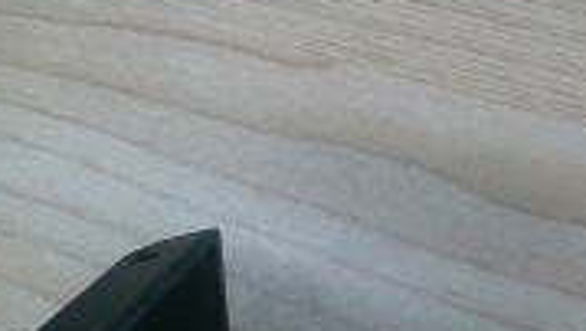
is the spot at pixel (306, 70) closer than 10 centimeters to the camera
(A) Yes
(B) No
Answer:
(B)
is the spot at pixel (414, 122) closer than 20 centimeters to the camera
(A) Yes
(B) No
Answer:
(A)
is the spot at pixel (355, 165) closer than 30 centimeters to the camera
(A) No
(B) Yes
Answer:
(B)
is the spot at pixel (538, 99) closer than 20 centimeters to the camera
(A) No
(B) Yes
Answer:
(B)
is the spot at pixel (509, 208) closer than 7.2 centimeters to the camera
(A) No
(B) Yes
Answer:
(A)
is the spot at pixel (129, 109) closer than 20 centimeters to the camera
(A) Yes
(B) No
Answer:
(A)
